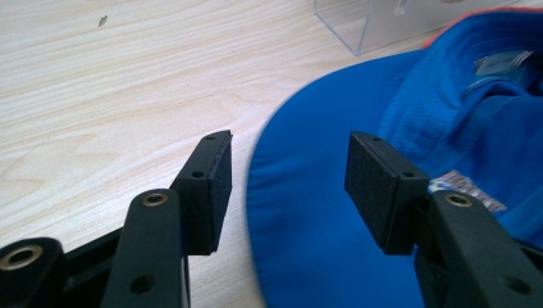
Point (502, 284) and point (274, 200): which is further from the camera?
[1] point (502, 284)
[2] point (274, 200)
2
Report the depth value at point (256, 214).
[1] 0.282 metres
[2] 0.145 metres
2
the depth at point (85, 48)?
[1] 0.218 metres
[2] 0.098 metres
[3] 0.146 metres
[4] 0.066 metres
1
